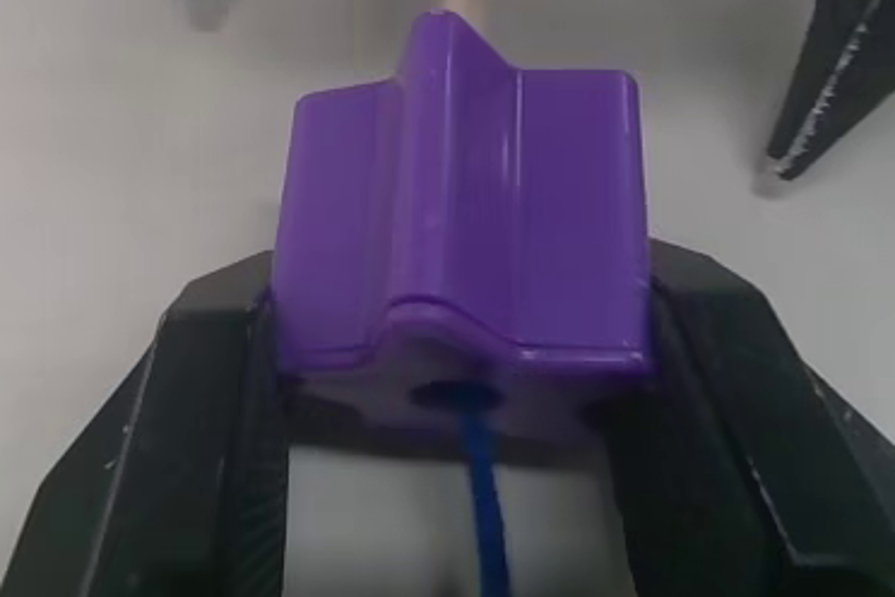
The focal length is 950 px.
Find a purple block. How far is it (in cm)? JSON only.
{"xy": [463, 220], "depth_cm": 7.6}
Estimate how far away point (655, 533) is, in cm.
7.3
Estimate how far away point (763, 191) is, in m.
0.110
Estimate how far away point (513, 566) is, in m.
0.088
